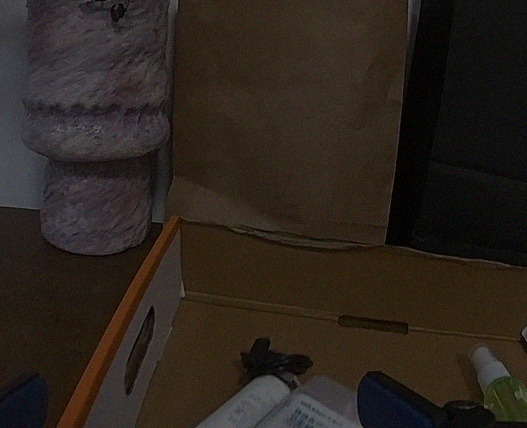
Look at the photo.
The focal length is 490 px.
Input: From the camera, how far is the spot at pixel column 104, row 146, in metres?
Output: Roughly 0.369 metres.
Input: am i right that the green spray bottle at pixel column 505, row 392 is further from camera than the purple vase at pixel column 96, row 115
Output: nope
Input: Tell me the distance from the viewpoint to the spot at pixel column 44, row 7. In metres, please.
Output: I'd estimate 0.329 metres.
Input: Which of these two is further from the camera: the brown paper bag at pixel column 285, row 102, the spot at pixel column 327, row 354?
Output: the brown paper bag at pixel column 285, row 102
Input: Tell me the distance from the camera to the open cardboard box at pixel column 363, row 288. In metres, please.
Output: Roughly 0.364 metres from the viewpoint.
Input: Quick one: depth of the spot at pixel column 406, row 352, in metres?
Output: 0.346 metres, roughly.
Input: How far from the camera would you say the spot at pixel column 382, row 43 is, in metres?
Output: That's 0.397 metres.
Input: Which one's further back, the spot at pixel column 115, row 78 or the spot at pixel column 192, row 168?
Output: Farther: the spot at pixel column 192, row 168
